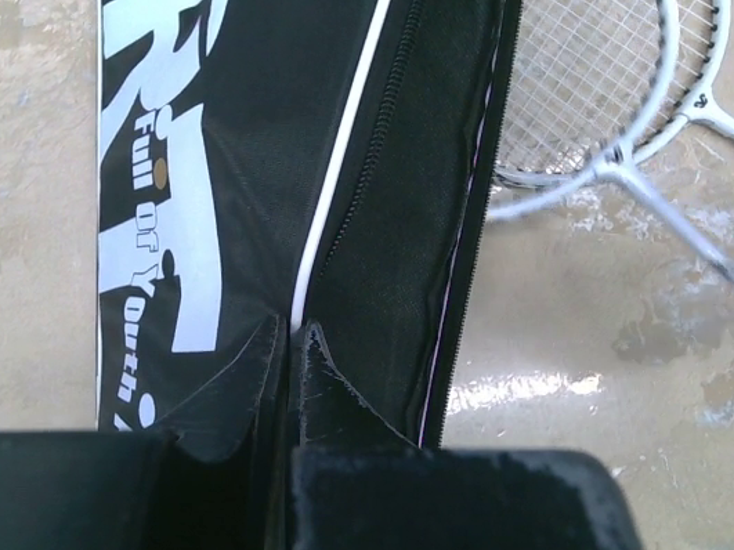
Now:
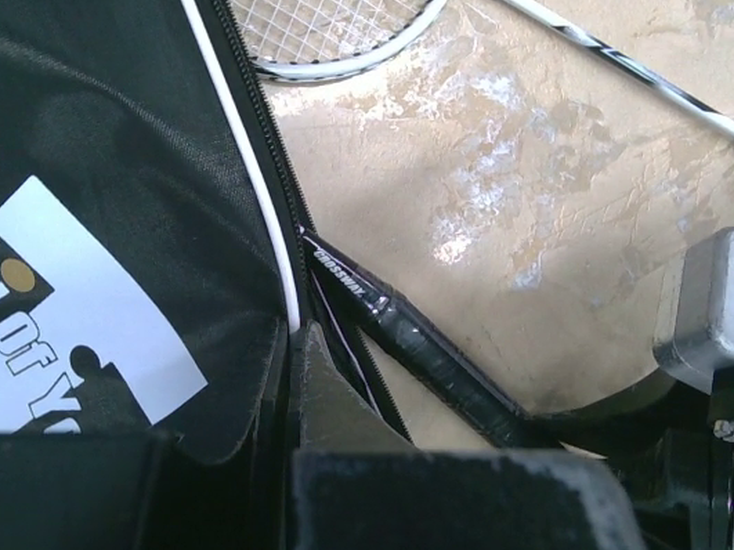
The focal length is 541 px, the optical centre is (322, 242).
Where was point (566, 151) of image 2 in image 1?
out of view
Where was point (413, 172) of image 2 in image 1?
[613, 284]
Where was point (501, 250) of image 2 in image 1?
[692, 378]
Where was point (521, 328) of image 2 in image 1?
[703, 463]
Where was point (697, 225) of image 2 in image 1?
out of view
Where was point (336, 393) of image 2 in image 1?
on the gripper
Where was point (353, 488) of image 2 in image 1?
on the gripper
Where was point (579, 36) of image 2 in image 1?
out of view
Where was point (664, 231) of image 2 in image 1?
out of view
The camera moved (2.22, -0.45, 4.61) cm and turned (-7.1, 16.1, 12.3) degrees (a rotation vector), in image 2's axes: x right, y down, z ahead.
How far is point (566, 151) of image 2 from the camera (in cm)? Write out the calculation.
Match in image 1: out of view, so can't triangulate
Estimated depth ≈ 29.1 cm
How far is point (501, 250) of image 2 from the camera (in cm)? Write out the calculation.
Match in image 1: (692, 378)
Lens distortion: small
Without the rotation = (692, 378) rotated by (7.1, -16.1, -12.3) degrees = (508, 241)
Disparity in y = 241 - 250 = -9 px, too small to triangulate
Estimated depth ≈ 28.2 cm
